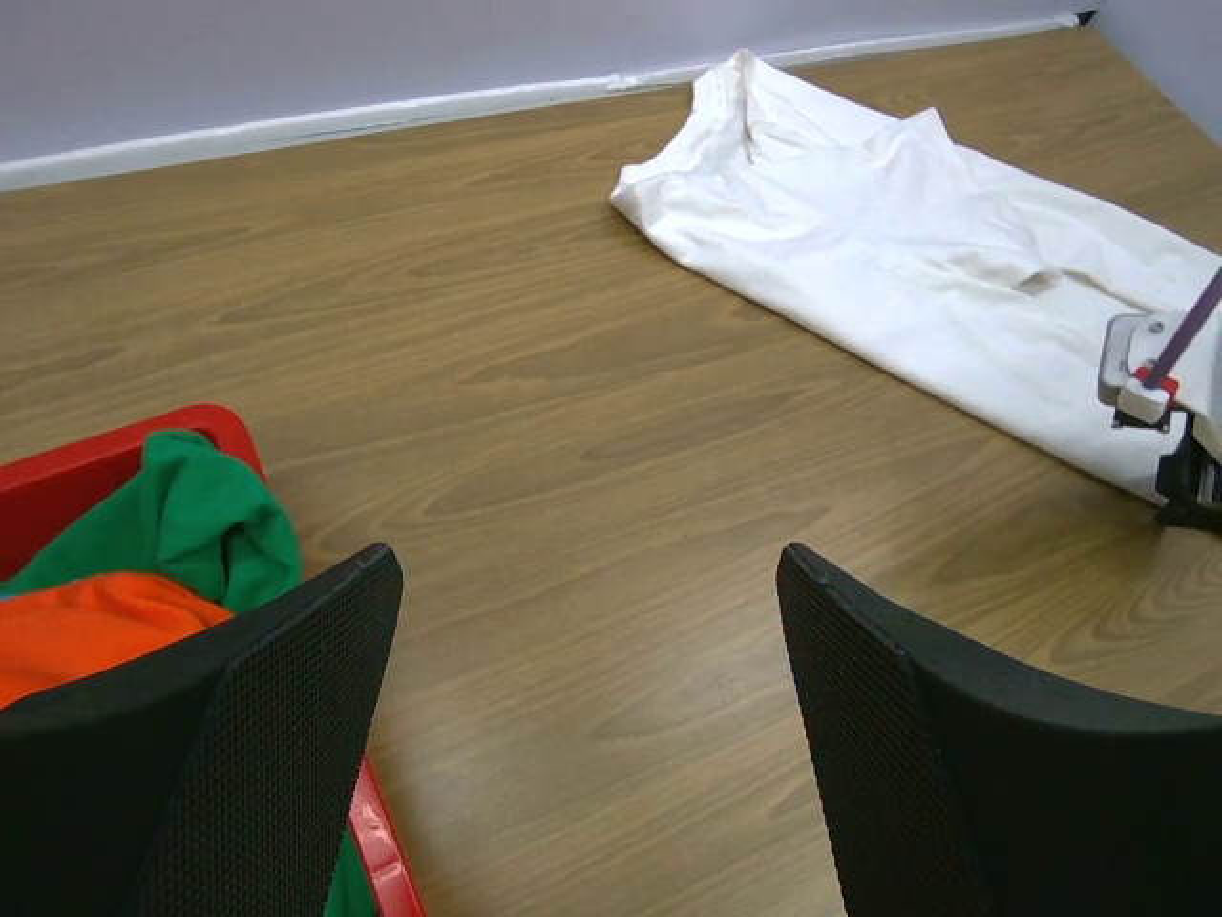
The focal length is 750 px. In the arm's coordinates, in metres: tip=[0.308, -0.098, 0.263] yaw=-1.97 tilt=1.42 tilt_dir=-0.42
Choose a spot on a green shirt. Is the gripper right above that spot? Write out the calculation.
Green shirt: at (201, 516)
Spot straight below the gripper: (540, 767)
Offset right in the picture ≈ -0.132 m
Offset up in the picture ≈ 0.066 m
Picture right, in the arm's axes = (cos(yaw), sin(yaw)) = (cos(-1.97), sin(-1.97)) = (-0.389, -0.921)
Picture up, in the arm's axes = (-sin(yaw), cos(yaw)) = (0.921, -0.389)
Move = offset right * picture right + offset up * picture up = -0.132 * (-0.389, -0.921) + 0.066 * (0.921, -0.389) = (0.112, 0.096) m
New position = tip + move = (0.308, -0.098) + (0.112, 0.096) = (0.420, -0.002) m
Length of the move = sqrt(0.112^2 + 0.096^2) = 0.148 m
Lined up (within 0.02 m)? 0.148 >= 0.02, so no
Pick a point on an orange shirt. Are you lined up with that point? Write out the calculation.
Orange shirt: at (96, 621)
Spot straight below the gripper: (540, 767)
Offset right in the picture ≈ -0.166 m
Offset up in the picture ≈ 0.031 m
Picture right, in the arm's axes = (cos(yaw), sin(yaw)) = (cos(-1.97), sin(-1.97)) = (-0.389, -0.921)
Picture up, in the arm's axes = (-sin(yaw), cos(yaw)) = (0.921, -0.389)
Move = offset right * picture right + offset up * picture up = -0.166 * (-0.389, -0.921) + 0.031 * (0.921, -0.389) = (0.093, 0.141) m
New position = tip + move = (0.308, -0.098) + (0.093, 0.141) = (0.401, 0.043) m
Length of the move = sqrt(0.093^2 + 0.141^2) = 0.169 m
Lined up (within 0.02 m)? 0.169 >= 0.02, so no
